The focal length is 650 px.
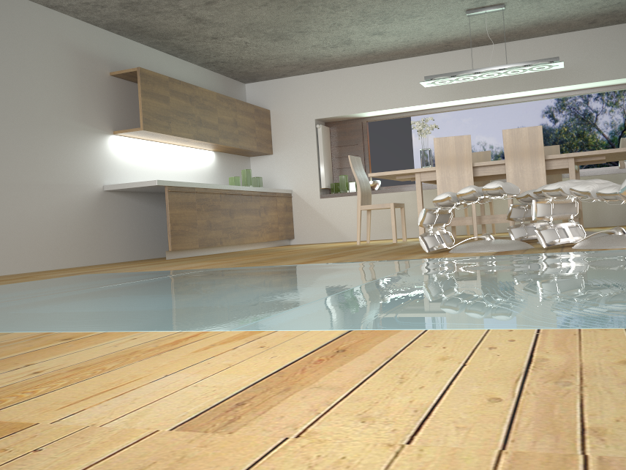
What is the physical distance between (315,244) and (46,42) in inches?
170

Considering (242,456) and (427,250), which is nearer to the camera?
(242,456)

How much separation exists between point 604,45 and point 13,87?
6.63 meters

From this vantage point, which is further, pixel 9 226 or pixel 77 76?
pixel 77 76

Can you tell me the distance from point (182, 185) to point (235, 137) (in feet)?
6.18

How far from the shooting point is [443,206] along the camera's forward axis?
4211 mm

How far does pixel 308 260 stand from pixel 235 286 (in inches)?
69.0

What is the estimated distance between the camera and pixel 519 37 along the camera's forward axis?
8073mm

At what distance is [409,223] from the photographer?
8.82 m

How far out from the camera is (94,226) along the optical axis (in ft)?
21.4

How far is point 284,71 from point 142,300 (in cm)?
718

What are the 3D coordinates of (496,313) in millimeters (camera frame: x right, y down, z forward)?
(409, 175, 1446)

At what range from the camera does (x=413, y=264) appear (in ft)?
10.8

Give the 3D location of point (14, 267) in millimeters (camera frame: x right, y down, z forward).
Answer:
(-2536, 275, 5586)

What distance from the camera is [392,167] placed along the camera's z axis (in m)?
9.32

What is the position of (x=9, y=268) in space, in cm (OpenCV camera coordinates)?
(-256, 28, 553)

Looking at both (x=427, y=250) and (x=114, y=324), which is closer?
(x=114, y=324)

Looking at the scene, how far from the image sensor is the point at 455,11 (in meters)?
6.89

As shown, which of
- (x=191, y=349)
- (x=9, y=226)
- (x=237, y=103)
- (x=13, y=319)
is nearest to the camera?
(x=191, y=349)

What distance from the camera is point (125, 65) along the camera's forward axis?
709 cm

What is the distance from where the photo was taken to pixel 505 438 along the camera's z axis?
64 cm

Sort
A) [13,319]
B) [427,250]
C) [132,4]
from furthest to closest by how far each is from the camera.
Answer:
1. [132,4]
2. [427,250]
3. [13,319]

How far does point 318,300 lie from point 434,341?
0.81 meters
